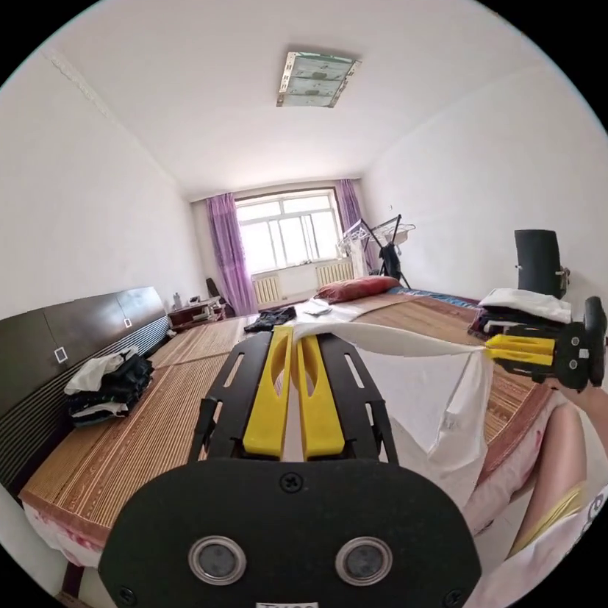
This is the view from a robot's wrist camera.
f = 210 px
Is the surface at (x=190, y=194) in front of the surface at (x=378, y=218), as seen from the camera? yes
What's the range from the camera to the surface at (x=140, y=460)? approximately 0.38 metres
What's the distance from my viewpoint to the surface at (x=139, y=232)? approximately 1.86 metres
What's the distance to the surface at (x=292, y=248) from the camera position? approximately 4.64 metres
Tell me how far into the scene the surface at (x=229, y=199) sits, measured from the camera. approximately 4.02 metres
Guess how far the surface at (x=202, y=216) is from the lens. approximately 4.01 metres
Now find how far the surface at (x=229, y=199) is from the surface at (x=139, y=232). approximately 2.60 metres
